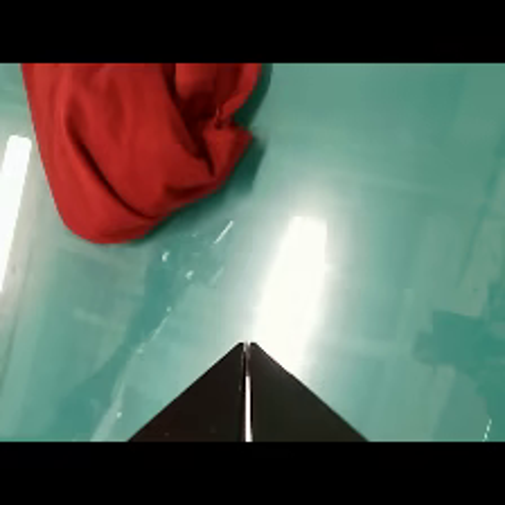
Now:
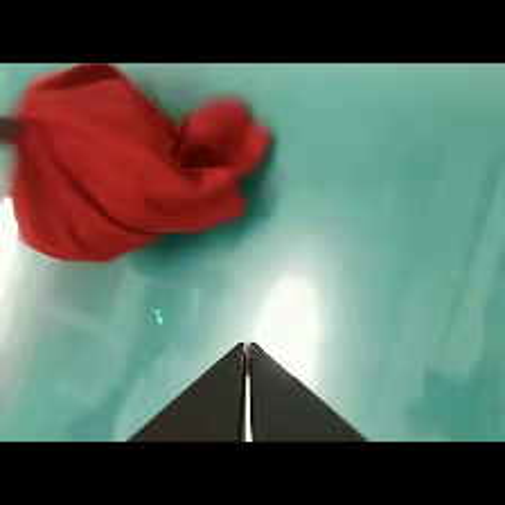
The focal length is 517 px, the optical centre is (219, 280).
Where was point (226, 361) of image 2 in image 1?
on the gripper
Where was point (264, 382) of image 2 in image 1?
on the gripper
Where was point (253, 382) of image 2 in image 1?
on the gripper
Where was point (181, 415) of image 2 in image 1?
on the gripper
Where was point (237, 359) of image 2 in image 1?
on the gripper
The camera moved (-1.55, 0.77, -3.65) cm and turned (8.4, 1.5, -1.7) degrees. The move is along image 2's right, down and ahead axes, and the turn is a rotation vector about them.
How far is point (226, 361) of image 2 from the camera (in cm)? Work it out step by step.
Match in image 1: it moves with the camera, so can't triangulate
Depth by eye: about 14.9 cm
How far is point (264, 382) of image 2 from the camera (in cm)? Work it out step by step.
Match in image 1: it moves with the camera, so can't triangulate
Depth by eye: about 13.3 cm
